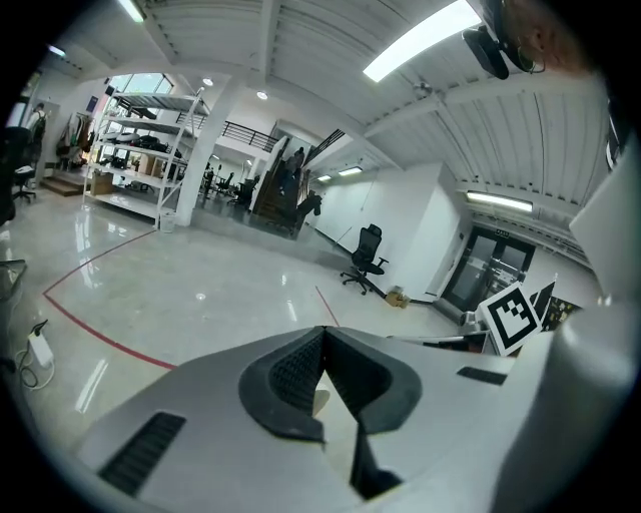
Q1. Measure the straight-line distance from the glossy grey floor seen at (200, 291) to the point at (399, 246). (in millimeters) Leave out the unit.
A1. 2925

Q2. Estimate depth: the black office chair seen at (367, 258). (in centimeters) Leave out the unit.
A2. 274.3

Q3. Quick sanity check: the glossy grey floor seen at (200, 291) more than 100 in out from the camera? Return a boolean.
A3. False

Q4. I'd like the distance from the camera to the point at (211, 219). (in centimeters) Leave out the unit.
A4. 217.5

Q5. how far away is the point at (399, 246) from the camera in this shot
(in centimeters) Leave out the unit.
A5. 260.8

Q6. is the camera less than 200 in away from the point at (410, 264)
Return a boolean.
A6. True

